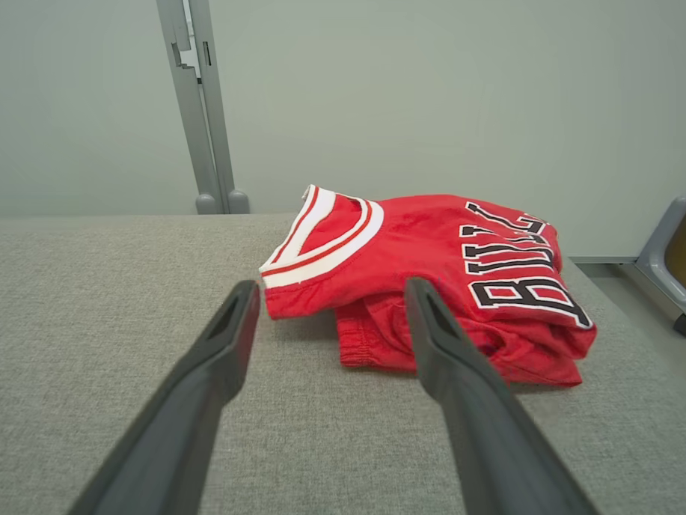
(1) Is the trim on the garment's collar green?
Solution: No, the collar trim is white with a red stripe.
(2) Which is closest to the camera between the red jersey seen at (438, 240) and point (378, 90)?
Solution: the red jersey seen at (438, 240)
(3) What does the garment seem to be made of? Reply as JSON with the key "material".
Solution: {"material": "fabric"}
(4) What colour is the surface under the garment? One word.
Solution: Grey
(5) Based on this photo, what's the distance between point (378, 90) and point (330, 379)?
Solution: 52.6cm
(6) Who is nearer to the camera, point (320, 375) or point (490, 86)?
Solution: point (320, 375)
